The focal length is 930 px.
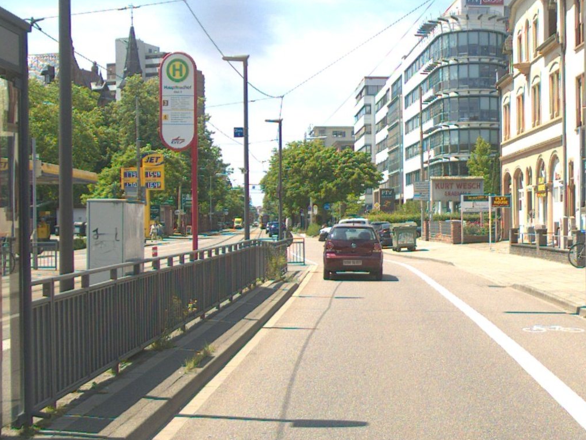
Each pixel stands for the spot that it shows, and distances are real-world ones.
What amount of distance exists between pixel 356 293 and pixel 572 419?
13.3 meters

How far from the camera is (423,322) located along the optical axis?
14294mm

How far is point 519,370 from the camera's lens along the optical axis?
9724 mm

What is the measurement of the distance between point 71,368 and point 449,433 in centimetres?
288

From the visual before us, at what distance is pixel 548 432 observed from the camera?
6.72 m

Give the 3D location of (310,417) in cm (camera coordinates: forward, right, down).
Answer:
(745, 15, 149)

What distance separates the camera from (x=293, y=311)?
53.3ft

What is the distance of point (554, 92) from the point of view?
143ft

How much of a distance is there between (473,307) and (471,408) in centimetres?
929

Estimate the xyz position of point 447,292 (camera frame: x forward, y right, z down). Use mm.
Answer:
(20713, 3461, 1535)

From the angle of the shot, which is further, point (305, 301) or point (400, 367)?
point (305, 301)

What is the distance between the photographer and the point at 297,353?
36.2 ft

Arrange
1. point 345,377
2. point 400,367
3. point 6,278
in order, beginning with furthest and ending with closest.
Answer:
point 400,367 > point 345,377 > point 6,278

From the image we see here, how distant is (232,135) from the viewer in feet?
64.3

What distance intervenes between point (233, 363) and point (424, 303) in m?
8.19

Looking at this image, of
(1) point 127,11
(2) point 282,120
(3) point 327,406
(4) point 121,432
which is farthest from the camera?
(2) point 282,120

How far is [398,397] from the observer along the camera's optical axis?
8.21 meters

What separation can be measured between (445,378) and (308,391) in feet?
4.90

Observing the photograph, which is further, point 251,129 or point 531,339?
point 251,129

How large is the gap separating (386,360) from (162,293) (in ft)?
8.43

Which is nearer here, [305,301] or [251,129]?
[305,301]

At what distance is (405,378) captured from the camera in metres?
9.21

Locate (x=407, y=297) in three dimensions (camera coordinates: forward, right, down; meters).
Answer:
(19.06, 2.34, 1.53)
